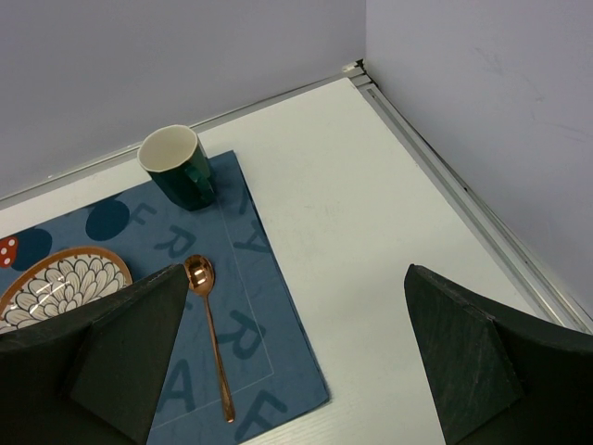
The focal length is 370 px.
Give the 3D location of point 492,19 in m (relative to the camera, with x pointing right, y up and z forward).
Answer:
(0.215, 0.217, 0.389)

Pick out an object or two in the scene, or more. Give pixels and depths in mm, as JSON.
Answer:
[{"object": "mug", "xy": [176, 167], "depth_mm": 458}, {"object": "spoon", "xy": [201, 278], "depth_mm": 475}, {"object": "placemat", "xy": [250, 343], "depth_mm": 432}, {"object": "bench", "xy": [371, 232], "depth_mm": 489}, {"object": "plate", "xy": [56, 283], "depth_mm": 508}]

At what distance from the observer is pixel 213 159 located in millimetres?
606

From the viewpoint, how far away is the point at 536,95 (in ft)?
1.234

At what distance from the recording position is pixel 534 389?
67 millimetres

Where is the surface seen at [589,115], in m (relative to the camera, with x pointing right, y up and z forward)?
(0.272, 0.097, 0.331)

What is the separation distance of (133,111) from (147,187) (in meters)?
0.141

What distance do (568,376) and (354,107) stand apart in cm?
61.1

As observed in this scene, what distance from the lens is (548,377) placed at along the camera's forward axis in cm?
6.3

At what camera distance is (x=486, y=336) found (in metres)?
0.083

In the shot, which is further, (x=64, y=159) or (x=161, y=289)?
(x=64, y=159)

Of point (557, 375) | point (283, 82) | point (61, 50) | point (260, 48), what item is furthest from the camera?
point (283, 82)

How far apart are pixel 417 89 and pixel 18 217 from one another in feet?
2.272

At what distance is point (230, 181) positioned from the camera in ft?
1.885

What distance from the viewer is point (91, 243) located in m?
0.553

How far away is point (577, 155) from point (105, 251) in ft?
1.864

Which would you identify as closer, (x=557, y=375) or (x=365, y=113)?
(x=557, y=375)

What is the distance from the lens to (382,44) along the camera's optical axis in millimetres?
625
